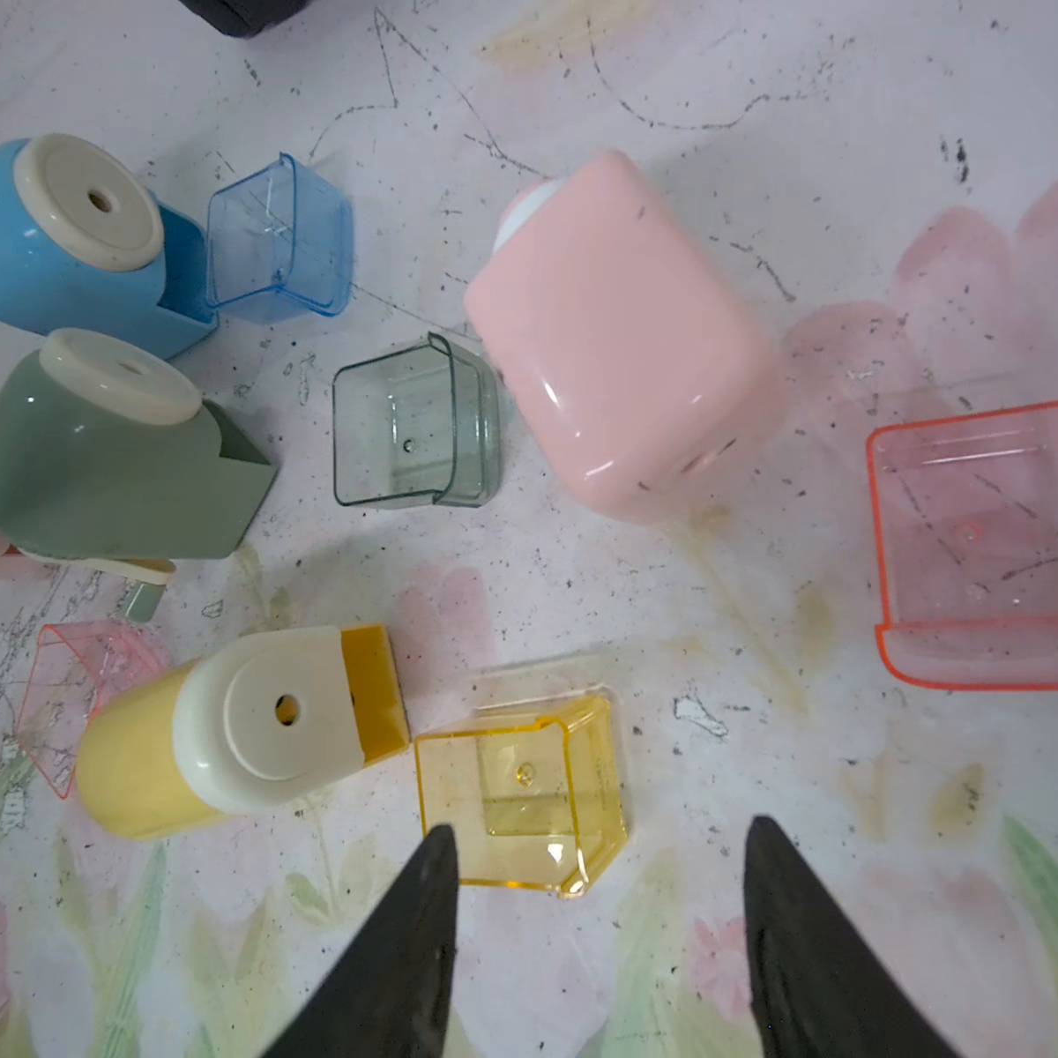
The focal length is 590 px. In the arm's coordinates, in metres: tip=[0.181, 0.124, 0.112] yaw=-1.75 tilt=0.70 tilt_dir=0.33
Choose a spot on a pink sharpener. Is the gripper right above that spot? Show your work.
Pink sharpener: pixel (618, 337)
Going straight down, the gripper lands at: (719, 732)
Gap right in the image ≈ -0.004 m
Gap up in the image ≈ 0.091 m
Image right, in the arm's axes = (cos(yaw), sin(yaw)) = (cos(-1.75), sin(-1.75)) = (-0.178, -0.984)
Image up, in the arm's axes = (-sin(yaw), cos(yaw)) = (0.984, -0.178)
Move = gap right × image right + gap up × image up = -0.004 × (-0.178, -0.984) + 0.091 × (0.984, -0.178) = (0.090, -0.012) m
Target = tip + move = (0.181, 0.124) + (0.090, -0.012) = (0.271, 0.112) m
Length of the move = √(0.090² + (-0.012)²) = 0.091 m
Lined up (within 0.02 m)? 0.091 ≥ 0.02, so no
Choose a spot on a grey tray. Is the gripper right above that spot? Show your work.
Grey tray: pixel (411, 434)
Going straight down, the gripper lands at: (719, 732)
Gap right in the image ≈ -0.124 m
Gap up in the image ≈ 0.102 m
Image right, in the arm's axes = (cos(yaw), sin(yaw)) = (cos(-1.75), sin(-1.75)) = (-0.178, -0.984)
Image up, in the arm's axes = (-sin(yaw), cos(yaw)) = (0.984, -0.178)
Move = gap right × image right + gap up × image up = -0.124 × (-0.178, -0.984) + 0.102 × (0.984, -0.178) = (0.122, 0.104) m
Target = tip + move = (0.181, 0.124) + (0.122, 0.104) = (0.303, 0.228) m
Length of the move = √(0.122² + 0.104²) = 0.160 m
Lined up (within 0.02 m)? 0.160 ≥ 0.02, so no
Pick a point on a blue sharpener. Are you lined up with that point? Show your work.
Blue sharpener: pixel (49, 249)
Going straight down, the gripper lands at: (719, 732)
Gap right in the image ≈ -0.239 m
Gap up in the image ≈ 0.161 m
Image right, in the arm's axes = (cos(yaw), sin(yaw)) = (cos(-1.75), sin(-1.75)) = (-0.178, -0.984)
Image up, in the arm's axes = (-sin(yaw), cos(yaw)) = (0.984, -0.178)
Move = gap right × image right + gap up × image up = -0.239 × (-0.178, -0.984) + 0.161 × (0.984, -0.178) = (0.201, 0.207) m
Target = tip + move = (0.181, 0.124) + (0.201, 0.207) = (0.382, 0.331) m
Length of the move = √(0.201² + 0.207²) = 0.289 m
Lined up (within 0.02 m)? 0.289 ≥ 0.02, so no
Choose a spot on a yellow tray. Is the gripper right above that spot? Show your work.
Yellow tray: pixel (521, 791)
Going straight down, the gripper lands at: (719, 732)
Gap right in the image ≈ -0.072 m
Gap up in the image ≈ -0.025 m
Image right, in the arm's axes = (cos(yaw), sin(yaw)) = (cos(-1.75), sin(-1.75)) = (-0.178, -0.984)
Image up, in the arm's axes = (-sin(yaw), cos(yaw)) = (0.984, -0.178)
Move = gap right × image right + gap up × image up = -0.072 × (-0.178, -0.984) + (-0.025) × (0.984, -0.178) = (-0.012, 0.075) m
Target = tip + move = (0.181, 0.124) + (-0.012, 0.075) = (0.169, 0.199) m
Length of the move = √((-0.012)² + 0.075²) = 0.076 m
Lined up (within 0.02 m)? 0.076 ≥ 0.02, so no
